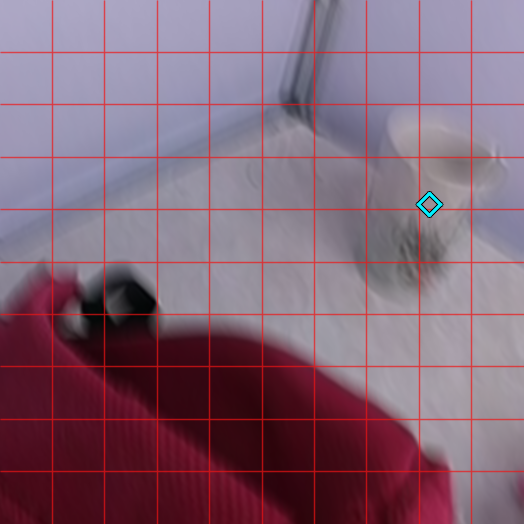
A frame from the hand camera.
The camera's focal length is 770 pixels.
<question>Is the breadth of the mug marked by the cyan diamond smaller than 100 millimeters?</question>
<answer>yes</answer>
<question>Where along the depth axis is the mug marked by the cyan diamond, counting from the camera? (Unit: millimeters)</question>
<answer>592 millimeters</answer>
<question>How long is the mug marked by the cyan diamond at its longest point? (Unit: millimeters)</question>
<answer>159 millimeters</answer>
